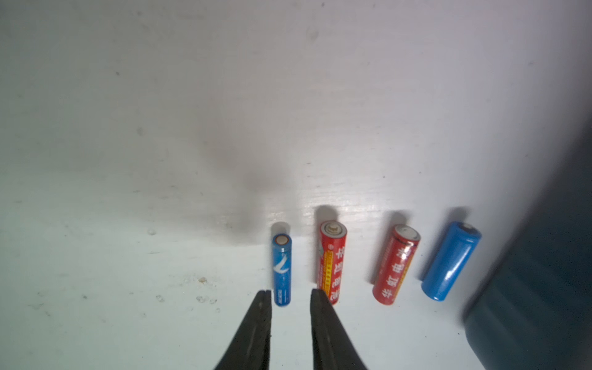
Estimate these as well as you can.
Estimate how far from the lens the thin blue battery @ [281, 270] is. In cm, please. Just the number.
10.7

Estimate how far from the lens the point at [109, 334] is. In cm, please. Just the number.
12.5

Estimate how far from the lens the point at [286, 329] is. In cm, please. Just the number.
14.5

Estimate how far from the lens the point at [276, 344] is. In cm, please. Just the number.
15.1

Estimate how far from the lens the point at [368, 65] is. In cm, please. Just the number.
7.8

